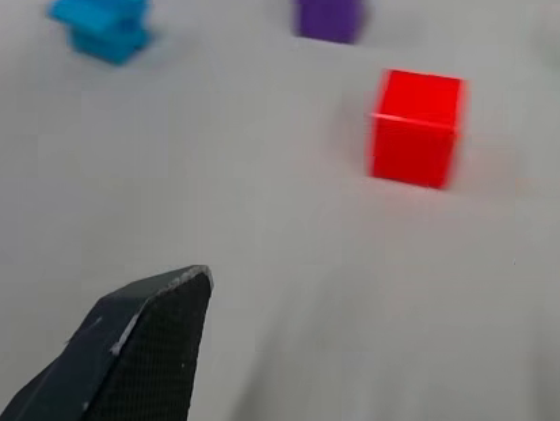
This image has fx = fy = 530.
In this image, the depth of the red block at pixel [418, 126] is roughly 7.1 inches.
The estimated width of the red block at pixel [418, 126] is 1.2 inches.
